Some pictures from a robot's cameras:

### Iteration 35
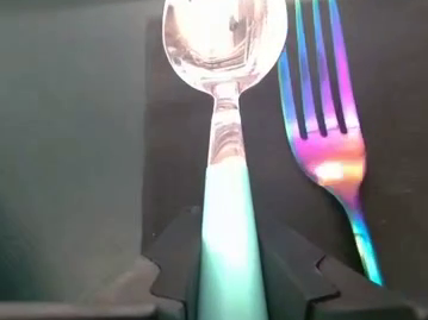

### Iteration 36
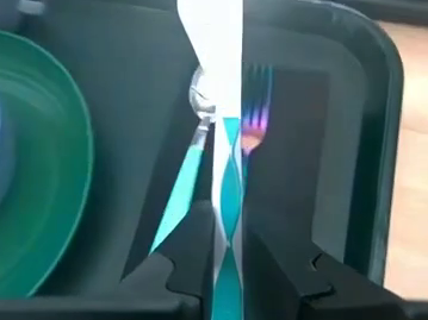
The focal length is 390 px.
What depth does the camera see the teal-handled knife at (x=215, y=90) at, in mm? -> 112 mm
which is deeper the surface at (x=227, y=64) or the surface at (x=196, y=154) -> The surface at (x=196, y=154)
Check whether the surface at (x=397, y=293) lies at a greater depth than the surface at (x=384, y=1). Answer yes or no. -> No
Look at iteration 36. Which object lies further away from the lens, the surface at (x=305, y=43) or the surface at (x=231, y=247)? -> The surface at (x=305, y=43)
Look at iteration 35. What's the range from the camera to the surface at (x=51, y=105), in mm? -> 147 mm
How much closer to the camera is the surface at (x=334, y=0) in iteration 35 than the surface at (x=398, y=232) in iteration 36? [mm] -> 126 mm
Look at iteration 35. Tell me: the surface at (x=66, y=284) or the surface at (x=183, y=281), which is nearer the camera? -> The surface at (x=183, y=281)
